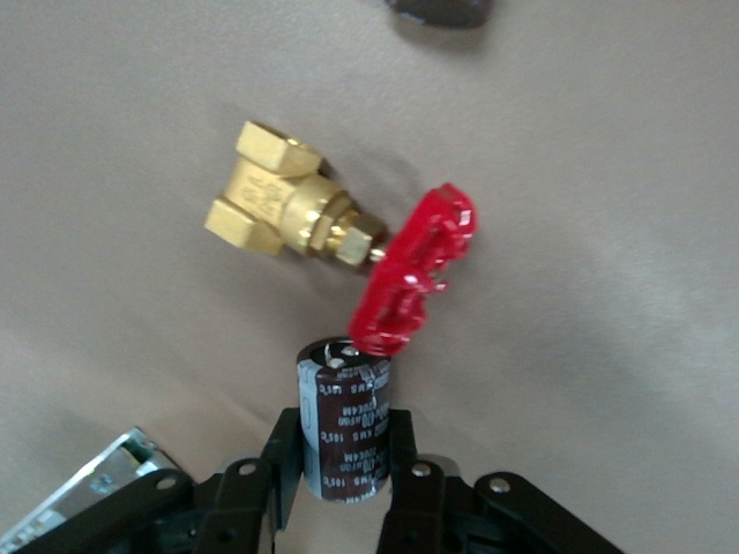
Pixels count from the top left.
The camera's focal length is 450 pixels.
I'm trying to figure out if the spot at (x=679, y=523) or the spot at (x=232, y=97) is closer to the camera. Which? I'd say the spot at (x=232, y=97).
Depth to the electrolytic capacitor near (x=343, y=419), please. (in millimetres) A rough figure will do. 137 mm, roughly.
Please tell me the depth of the spot at (x=331, y=386) as seen from the camera. (in millimetres) A rough figure will do. The depth is 133 mm.
Tell me how far into the scene the spot at (x=263, y=103) sits, measured from the camera. (in millimetres) A rough figure will do. Maybe 141 mm.
Find which of the spot at (x=583, y=311) and the brass valve near (x=348, y=247) lies farther from the camera. That would be the spot at (x=583, y=311).
